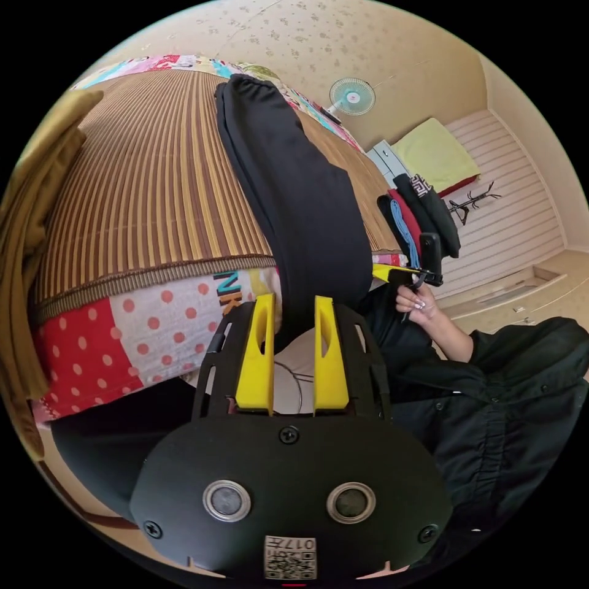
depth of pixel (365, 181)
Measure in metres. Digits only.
0.71

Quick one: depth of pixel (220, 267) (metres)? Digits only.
0.16

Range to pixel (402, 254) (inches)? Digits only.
27

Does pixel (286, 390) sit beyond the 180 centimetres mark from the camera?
No.

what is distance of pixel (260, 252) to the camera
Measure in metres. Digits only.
0.19

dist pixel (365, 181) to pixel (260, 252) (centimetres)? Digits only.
84

